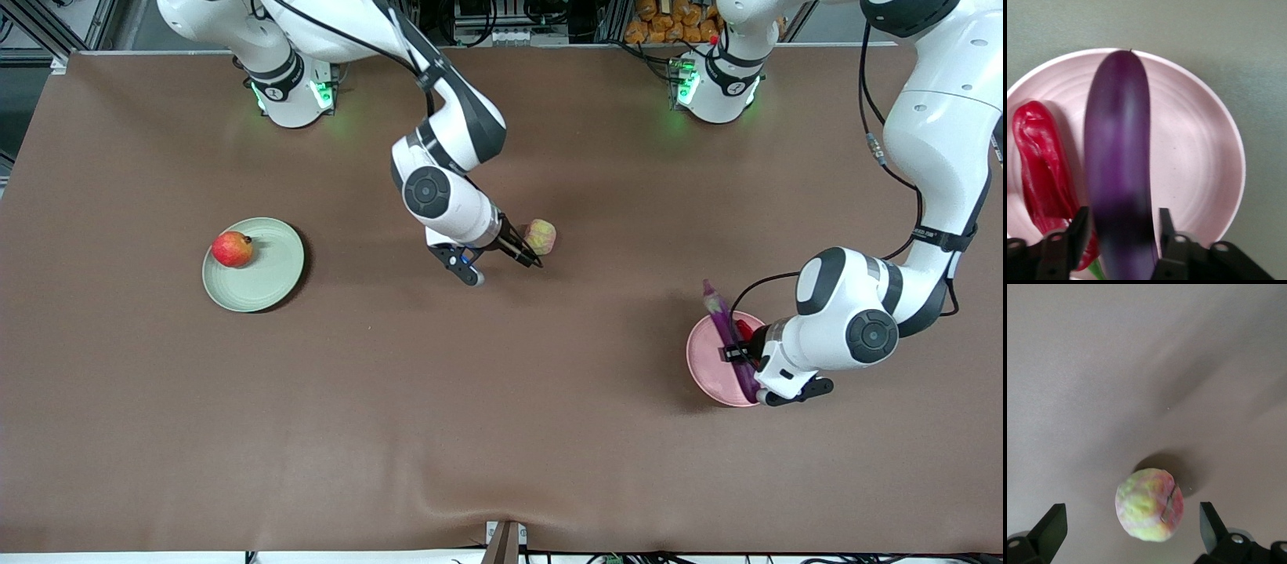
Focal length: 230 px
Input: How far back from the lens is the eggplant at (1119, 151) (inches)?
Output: 4.8 inches
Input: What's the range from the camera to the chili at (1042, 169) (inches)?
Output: 6.1 inches
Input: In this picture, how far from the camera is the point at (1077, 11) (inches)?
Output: 6.2 inches
